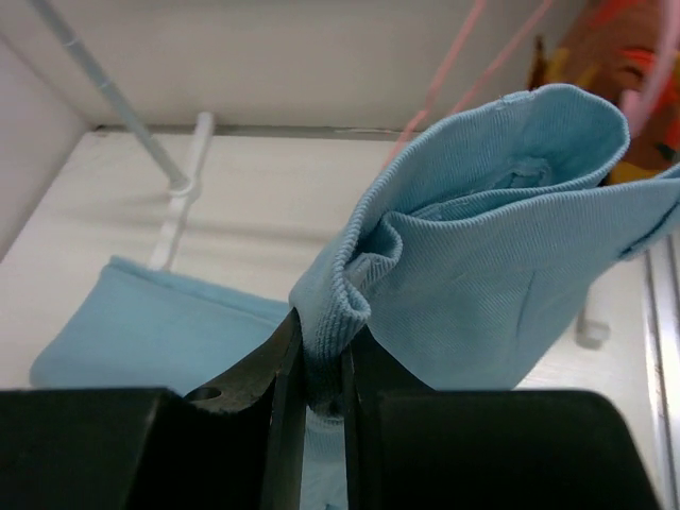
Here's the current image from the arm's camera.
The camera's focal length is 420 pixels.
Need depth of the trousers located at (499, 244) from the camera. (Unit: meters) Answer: Approx. 0.152 meters
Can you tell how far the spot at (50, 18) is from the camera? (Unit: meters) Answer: Approx. 0.490 meters
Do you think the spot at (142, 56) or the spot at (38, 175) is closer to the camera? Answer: The spot at (142, 56)
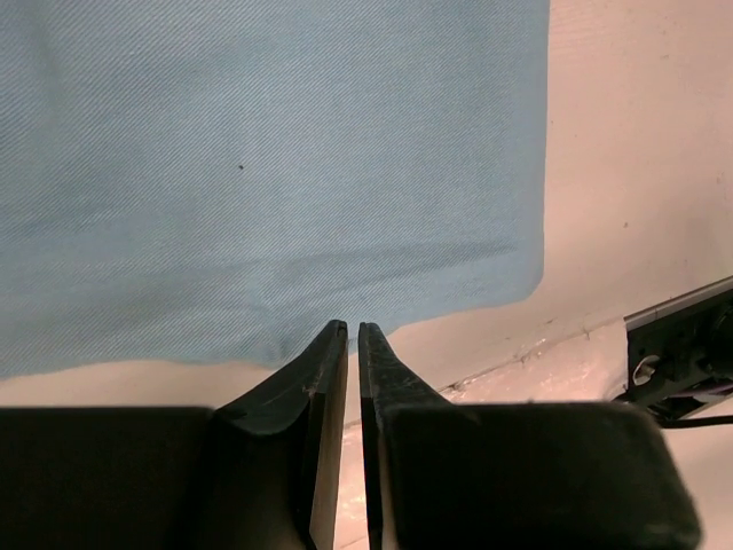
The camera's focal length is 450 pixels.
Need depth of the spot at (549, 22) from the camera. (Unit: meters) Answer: Approx. 0.254 meters
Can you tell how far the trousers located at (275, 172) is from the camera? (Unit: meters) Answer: Approx. 0.231 meters
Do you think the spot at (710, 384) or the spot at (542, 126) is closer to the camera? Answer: The spot at (542, 126)
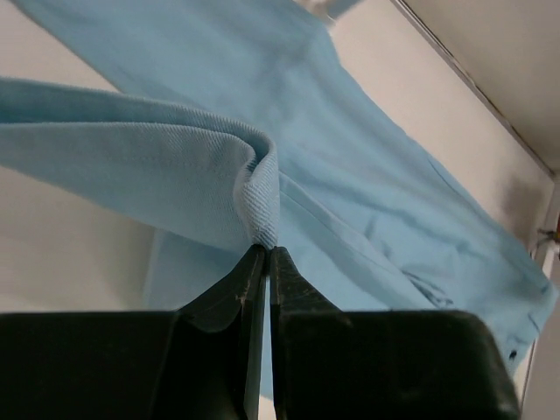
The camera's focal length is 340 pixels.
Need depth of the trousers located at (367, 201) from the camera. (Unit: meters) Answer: Approx. 0.500 meters
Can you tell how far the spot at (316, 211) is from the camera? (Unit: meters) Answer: Approx. 0.452 meters
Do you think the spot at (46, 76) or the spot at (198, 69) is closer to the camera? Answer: The spot at (46, 76)
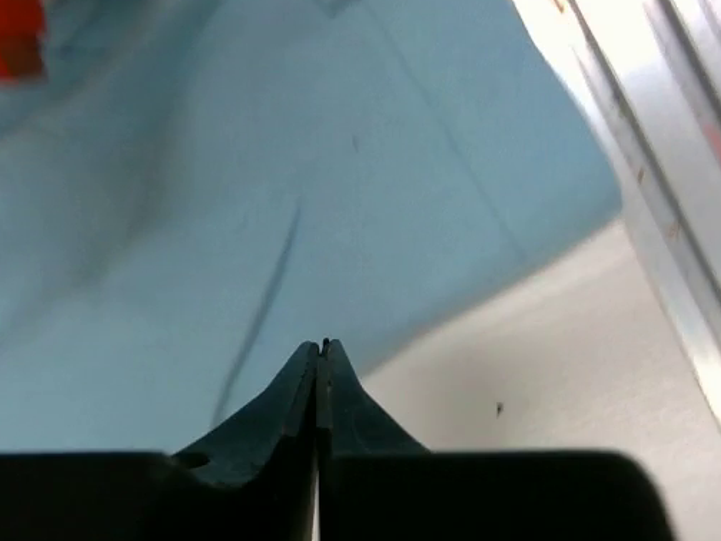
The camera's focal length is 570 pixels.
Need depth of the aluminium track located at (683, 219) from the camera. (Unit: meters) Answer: Approx. 0.228 meters
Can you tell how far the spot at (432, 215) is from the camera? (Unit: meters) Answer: Approx. 0.248 meters
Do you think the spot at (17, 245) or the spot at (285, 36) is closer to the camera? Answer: The spot at (285, 36)
